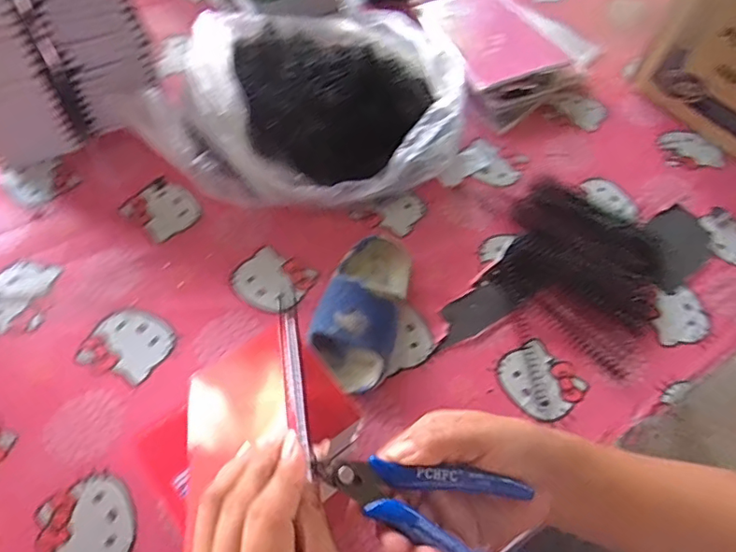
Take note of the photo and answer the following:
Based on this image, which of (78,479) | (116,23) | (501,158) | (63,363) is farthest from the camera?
(501,158)

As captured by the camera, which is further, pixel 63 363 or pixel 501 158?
pixel 501 158

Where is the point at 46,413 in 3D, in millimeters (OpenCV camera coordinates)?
(-298, 127, 495)

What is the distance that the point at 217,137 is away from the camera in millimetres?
595

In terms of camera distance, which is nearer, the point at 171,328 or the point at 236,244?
the point at 171,328

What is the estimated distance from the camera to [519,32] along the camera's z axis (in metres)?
0.786

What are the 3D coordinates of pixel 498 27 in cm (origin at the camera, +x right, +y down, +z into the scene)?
(18.8, -35.8, 79.2)

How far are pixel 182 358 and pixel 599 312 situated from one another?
0.430m

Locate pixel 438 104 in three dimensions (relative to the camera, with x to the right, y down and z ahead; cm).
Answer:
(8.0, -19.6, 62.5)

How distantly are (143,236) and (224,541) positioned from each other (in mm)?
444

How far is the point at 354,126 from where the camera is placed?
60.4 cm

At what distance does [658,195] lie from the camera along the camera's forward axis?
0.679 meters

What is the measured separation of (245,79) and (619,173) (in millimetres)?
478

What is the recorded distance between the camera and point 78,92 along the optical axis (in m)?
0.615

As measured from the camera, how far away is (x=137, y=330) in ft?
1.763

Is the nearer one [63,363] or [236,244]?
[63,363]

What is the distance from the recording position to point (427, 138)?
58.4 centimetres

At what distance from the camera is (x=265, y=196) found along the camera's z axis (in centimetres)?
60.8

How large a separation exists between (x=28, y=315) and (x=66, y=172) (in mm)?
188

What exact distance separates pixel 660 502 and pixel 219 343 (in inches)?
15.41

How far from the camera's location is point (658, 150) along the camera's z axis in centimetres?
71.8

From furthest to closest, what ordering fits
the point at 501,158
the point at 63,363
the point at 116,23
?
the point at 501,158 → the point at 116,23 → the point at 63,363

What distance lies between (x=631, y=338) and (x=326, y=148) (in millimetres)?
382
